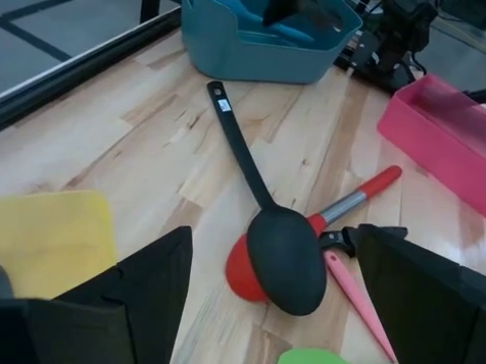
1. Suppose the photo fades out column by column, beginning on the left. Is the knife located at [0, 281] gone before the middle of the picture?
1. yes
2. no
1.
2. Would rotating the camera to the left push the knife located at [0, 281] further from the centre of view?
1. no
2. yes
1.
